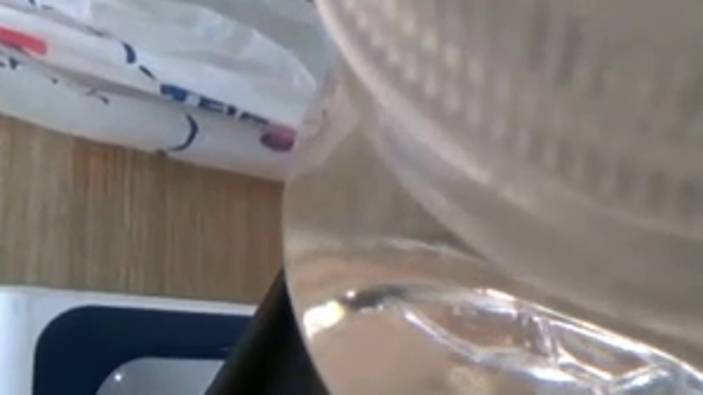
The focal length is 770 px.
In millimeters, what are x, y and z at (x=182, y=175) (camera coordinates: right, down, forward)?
(-57, -8, 284)

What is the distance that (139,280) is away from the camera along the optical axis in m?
0.263

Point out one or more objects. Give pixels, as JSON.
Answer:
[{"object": "bottle", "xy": [692, 231]}]

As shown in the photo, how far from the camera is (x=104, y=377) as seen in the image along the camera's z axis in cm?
18.6

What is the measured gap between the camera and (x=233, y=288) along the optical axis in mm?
286

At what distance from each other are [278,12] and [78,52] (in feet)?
0.223

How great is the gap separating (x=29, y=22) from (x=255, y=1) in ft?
0.233

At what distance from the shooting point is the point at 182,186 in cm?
28.3

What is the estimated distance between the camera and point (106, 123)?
24.4 cm

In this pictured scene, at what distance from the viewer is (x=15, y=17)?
0.208 metres

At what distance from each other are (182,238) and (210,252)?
12mm

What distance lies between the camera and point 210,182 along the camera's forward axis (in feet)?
0.957

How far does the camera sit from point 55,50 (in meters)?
0.216

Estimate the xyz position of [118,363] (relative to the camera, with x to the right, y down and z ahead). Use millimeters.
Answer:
(-52, 39, 188)
